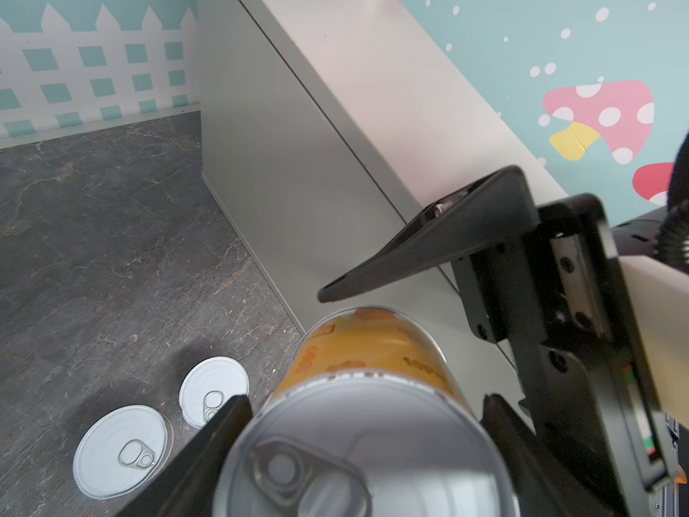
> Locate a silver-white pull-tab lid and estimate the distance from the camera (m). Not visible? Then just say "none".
(376, 440), 0.070 meters
